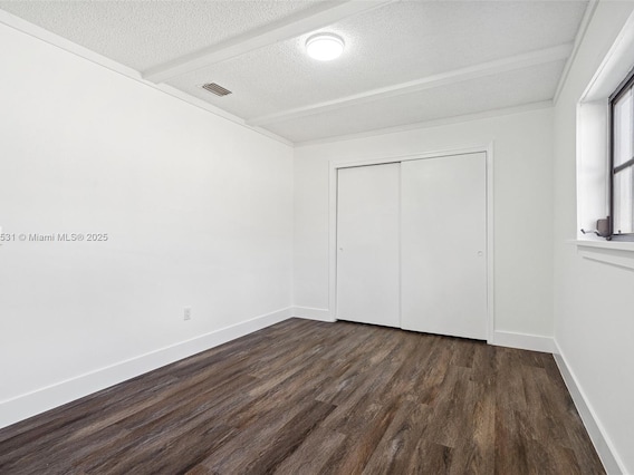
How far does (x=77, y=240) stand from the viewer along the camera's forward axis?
7.42ft

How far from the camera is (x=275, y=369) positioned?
107 inches

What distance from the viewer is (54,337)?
2.14 m

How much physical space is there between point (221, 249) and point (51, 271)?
1.45m

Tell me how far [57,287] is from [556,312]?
4.01m

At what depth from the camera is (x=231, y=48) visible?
2.24m

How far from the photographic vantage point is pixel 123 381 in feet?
8.19

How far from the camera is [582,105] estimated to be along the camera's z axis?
211 centimetres

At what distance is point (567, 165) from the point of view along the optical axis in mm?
2420

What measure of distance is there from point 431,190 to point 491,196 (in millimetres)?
622

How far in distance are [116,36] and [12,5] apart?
1.66ft

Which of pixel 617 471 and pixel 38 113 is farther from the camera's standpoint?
pixel 38 113

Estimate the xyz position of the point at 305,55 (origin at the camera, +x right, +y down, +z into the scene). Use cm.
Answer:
(-9, -134, 234)

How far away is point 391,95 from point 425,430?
265 centimetres

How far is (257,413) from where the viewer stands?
2053mm

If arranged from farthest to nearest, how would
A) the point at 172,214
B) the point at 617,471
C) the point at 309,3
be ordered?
the point at 172,214 → the point at 309,3 → the point at 617,471

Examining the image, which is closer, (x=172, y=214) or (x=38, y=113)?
(x=38, y=113)

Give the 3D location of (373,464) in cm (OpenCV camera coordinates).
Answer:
(28, 112, 157)

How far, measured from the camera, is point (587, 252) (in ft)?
6.18

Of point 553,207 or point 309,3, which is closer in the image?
point 309,3

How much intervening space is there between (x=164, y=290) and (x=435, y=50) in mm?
2881

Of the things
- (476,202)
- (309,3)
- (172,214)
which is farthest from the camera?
(476,202)

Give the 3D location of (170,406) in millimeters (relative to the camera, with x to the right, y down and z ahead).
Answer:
(-979, 1128, 2145)
